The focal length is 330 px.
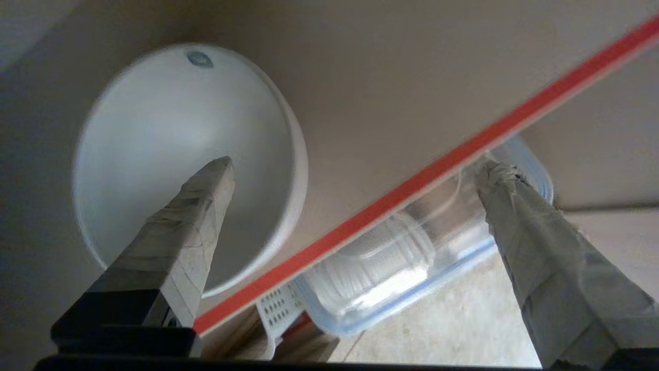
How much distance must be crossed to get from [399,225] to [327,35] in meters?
0.251

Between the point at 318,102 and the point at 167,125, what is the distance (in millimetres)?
88

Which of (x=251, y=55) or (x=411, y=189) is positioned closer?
(x=411, y=189)

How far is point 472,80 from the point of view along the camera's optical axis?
182mm

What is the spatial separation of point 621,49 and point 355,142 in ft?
0.467

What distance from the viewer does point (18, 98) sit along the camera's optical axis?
0.275 meters

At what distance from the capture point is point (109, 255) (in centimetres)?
15.6

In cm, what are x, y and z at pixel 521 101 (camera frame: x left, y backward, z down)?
(-10.2, -17.5, -4.6)

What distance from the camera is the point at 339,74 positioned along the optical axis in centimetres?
20.3

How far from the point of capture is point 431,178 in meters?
0.182

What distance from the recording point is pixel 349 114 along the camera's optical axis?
0.199m

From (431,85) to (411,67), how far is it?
0.64 inches

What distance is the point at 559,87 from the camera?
0.559ft

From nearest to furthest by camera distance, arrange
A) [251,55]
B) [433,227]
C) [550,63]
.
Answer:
[550,63] < [251,55] < [433,227]

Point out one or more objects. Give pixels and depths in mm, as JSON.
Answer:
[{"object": "shelf", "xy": [391, 102], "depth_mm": 193}, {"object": "container", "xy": [412, 257], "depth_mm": 375}, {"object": "white dish", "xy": [170, 129], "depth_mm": 185}]

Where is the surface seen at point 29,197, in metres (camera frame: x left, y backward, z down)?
(0.241, -0.262, 0.008)

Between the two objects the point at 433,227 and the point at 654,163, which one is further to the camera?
the point at 433,227

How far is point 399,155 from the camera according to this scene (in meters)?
0.189
